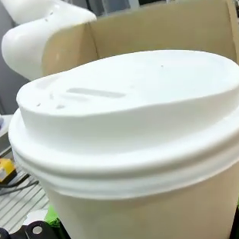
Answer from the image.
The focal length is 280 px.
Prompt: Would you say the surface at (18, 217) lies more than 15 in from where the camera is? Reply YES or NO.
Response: YES

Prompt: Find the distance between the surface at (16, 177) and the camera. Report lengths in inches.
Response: 31 in

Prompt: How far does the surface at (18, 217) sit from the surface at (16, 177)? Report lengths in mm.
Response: 198 mm

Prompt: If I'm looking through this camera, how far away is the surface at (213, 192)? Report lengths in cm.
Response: 7 cm

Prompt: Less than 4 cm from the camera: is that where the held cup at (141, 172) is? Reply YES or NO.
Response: NO

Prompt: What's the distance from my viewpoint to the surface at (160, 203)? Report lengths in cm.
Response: 7 cm

